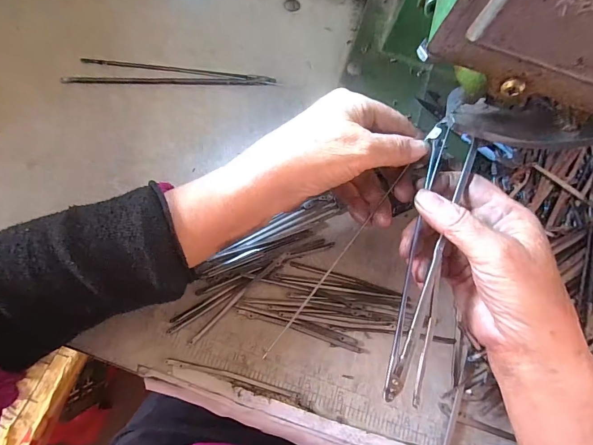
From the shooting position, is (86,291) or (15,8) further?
(15,8)

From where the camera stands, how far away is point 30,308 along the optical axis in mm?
169

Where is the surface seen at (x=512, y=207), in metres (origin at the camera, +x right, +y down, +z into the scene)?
(0.133, -0.009, 0.224)

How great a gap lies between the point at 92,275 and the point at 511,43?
0.221 m

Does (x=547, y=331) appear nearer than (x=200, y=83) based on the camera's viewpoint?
Yes

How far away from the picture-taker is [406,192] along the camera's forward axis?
0.792ft

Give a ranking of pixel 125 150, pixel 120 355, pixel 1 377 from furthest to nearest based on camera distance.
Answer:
1. pixel 125 150
2. pixel 120 355
3. pixel 1 377

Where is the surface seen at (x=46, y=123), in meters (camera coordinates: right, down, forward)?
(-0.216, -0.085, 0.287)

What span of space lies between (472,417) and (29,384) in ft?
1.543

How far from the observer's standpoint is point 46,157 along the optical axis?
0.278 m

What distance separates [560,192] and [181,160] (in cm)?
33.0

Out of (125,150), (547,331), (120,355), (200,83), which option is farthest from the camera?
(200,83)

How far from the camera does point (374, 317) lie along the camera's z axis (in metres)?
0.263

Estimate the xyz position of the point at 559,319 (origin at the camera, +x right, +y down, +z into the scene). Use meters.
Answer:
(0.141, 0.053, 0.194)

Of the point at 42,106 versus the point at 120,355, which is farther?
the point at 42,106

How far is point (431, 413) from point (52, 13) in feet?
1.619

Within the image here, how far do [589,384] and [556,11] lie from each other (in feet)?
0.602

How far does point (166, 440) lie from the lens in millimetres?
344

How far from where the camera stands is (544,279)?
0.197m

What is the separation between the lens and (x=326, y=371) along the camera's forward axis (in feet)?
0.820

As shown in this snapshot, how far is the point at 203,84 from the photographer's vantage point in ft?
1.064

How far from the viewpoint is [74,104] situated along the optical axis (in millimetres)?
296

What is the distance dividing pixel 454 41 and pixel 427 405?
0.768 feet
